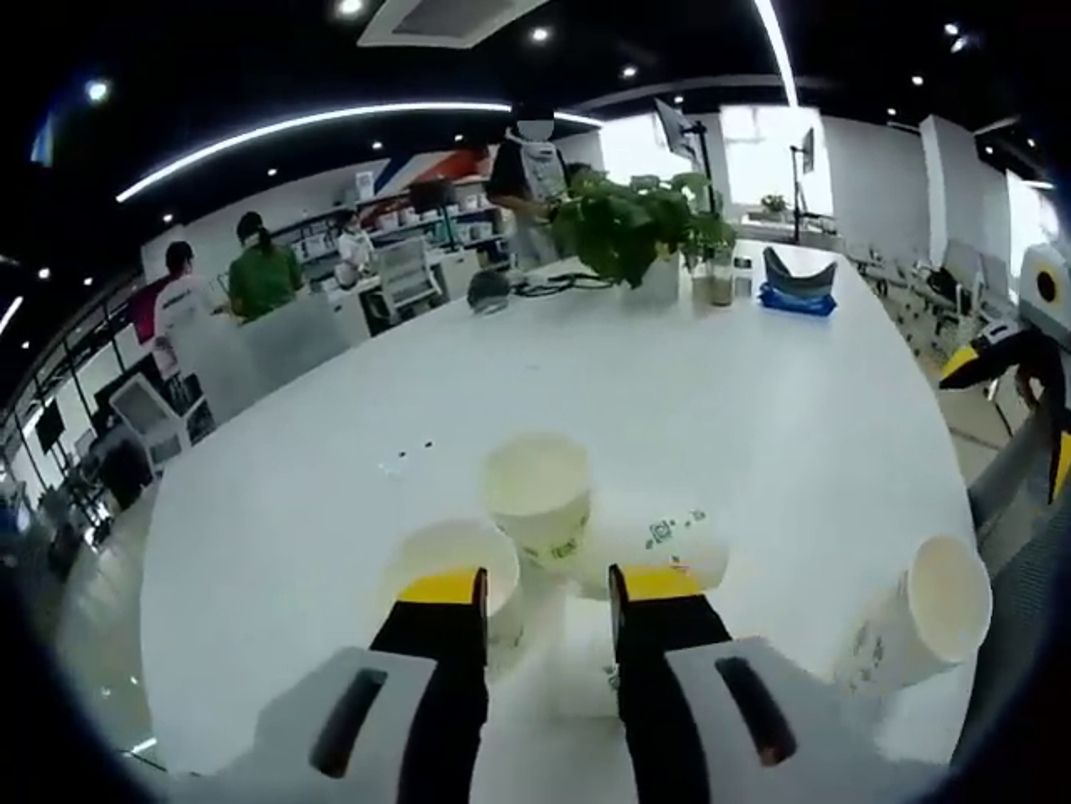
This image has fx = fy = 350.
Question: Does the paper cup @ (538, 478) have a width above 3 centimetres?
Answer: Yes.

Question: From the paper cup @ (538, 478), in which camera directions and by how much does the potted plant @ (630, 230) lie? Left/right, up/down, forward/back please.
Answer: 16.2 centimetres to the right, 35.9 centimetres up, 37.4 centimetres forward.

